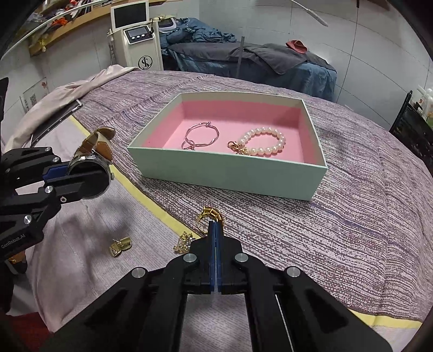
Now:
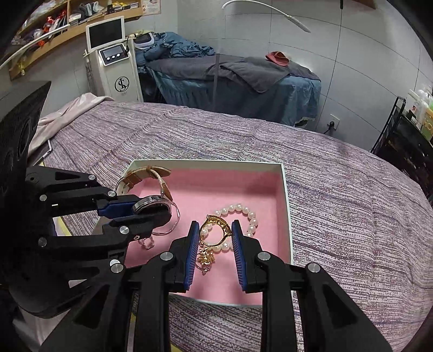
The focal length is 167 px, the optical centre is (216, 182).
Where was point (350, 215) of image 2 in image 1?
[360, 151]
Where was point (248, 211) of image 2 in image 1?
[277, 133]
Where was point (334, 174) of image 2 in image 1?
[344, 125]
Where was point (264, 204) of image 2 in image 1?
[289, 132]
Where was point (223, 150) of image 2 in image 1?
hidden
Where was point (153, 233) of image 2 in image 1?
[194, 145]
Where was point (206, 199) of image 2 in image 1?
[241, 125]
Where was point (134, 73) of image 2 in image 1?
[157, 53]
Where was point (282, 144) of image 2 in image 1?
hidden
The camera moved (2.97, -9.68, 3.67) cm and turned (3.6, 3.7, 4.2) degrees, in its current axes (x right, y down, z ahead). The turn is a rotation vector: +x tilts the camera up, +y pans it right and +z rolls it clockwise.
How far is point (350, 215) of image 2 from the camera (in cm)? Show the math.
Same point in image 1: (360, 151)
Lens distortion: too large to triangulate
Depth: about 16.7 cm
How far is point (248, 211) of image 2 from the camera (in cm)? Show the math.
Same point in image 1: (277, 133)
Lens distortion: too large to triangulate
Depth: about 19.2 cm
